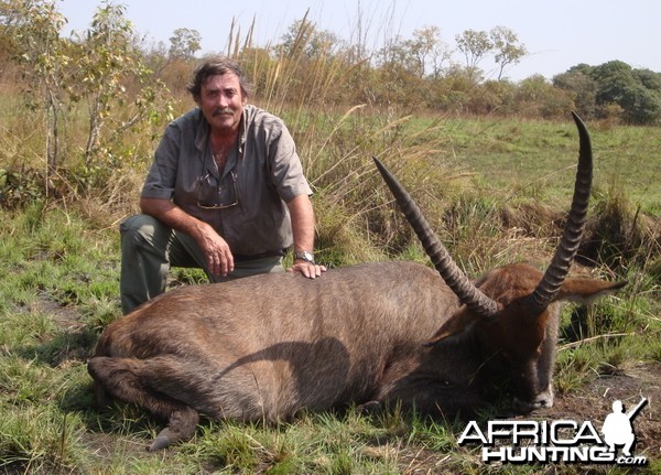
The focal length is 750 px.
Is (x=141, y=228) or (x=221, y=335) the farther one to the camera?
(x=141, y=228)

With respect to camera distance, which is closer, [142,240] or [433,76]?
[142,240]

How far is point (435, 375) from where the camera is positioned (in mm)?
4164

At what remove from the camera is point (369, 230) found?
7.56 meters

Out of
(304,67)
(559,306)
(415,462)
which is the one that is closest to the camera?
(415,462)

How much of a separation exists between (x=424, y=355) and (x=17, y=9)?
5.56 metres

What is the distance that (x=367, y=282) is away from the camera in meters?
4.46

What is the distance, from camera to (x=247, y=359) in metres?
4.00

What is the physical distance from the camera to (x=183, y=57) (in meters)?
12.8

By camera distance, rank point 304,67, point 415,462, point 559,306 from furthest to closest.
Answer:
point 304,67 > point 559,306 > point 415,462

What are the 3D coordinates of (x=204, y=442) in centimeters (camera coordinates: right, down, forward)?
(-62, 101, 371)

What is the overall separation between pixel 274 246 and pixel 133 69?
10.8 ft

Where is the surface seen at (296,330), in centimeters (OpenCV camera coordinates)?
(-19, 52, 420)

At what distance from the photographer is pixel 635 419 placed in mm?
3855

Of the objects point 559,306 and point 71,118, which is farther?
point 71,118

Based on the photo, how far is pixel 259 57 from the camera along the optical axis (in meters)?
8.05

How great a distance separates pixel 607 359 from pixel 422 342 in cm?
132

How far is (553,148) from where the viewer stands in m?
13.3

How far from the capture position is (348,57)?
8492 mm

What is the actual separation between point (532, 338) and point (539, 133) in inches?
448

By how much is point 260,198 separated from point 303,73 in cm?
301

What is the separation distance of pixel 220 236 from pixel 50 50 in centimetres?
347

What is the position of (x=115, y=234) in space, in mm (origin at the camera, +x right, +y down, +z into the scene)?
(-2055, -32, 7180)
